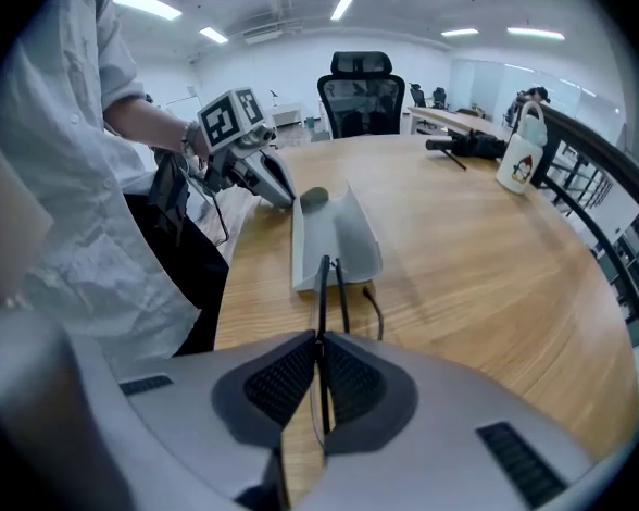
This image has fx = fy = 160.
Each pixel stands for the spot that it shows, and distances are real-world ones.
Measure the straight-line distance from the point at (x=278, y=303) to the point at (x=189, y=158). 30.4cm.
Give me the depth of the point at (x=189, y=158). 22.3cm.
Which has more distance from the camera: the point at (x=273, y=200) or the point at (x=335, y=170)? The point at (x=335, y=170).
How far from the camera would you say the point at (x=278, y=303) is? 17.9cm.
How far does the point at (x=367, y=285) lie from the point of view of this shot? 17.7cm.
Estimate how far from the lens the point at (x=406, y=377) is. 4.7cm.
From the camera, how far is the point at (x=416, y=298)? 15.8cm.
